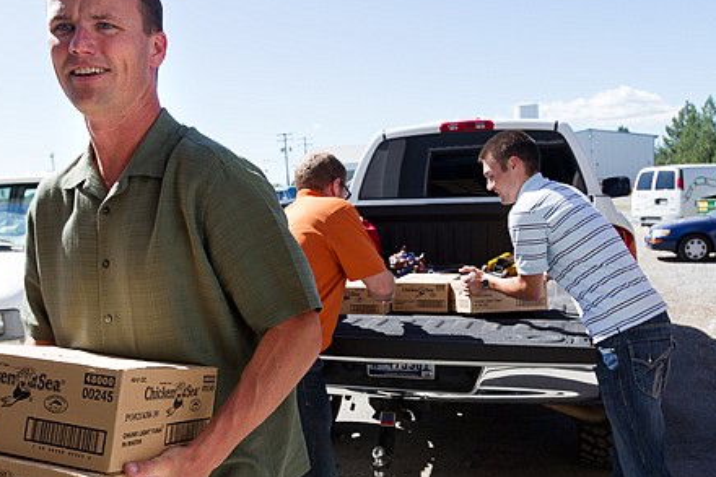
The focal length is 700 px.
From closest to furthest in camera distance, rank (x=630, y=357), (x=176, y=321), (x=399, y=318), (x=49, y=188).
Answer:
1. (x=176, y=321)
2. (x=49, y=188)
3. (x=630, y=357)
4. (x=399, y=318)

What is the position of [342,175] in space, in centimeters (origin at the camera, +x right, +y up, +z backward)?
(-8, 33, -358)

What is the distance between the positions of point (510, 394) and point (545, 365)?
1.09ft

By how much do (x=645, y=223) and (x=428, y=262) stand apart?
17.5 m

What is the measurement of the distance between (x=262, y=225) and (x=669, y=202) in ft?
66.9

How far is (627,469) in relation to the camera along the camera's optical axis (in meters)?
2.76

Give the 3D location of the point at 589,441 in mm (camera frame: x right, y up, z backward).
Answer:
(1461, -1282, -4371)

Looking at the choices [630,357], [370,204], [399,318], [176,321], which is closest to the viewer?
[176,321]

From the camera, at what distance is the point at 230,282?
1553 millimetres

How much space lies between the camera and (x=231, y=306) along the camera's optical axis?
1.62 metres

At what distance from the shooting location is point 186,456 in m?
1.43

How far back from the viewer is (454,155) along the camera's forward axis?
610 cm

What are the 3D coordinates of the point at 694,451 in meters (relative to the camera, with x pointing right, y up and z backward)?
(2.24, -1.42, -4.63)

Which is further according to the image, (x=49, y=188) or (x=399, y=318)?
(x=399, y=318)

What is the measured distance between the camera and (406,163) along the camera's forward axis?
613 centimetres

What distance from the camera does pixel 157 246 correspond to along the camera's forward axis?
1.55 metres

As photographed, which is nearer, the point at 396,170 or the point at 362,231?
the point at 362,231

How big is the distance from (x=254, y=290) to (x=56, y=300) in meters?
0.59

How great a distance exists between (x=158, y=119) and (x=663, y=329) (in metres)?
2.09

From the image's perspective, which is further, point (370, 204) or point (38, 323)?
point (370, 204)

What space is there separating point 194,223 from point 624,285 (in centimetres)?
190

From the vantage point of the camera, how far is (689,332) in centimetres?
840

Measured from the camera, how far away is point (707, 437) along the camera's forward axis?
4.91 m
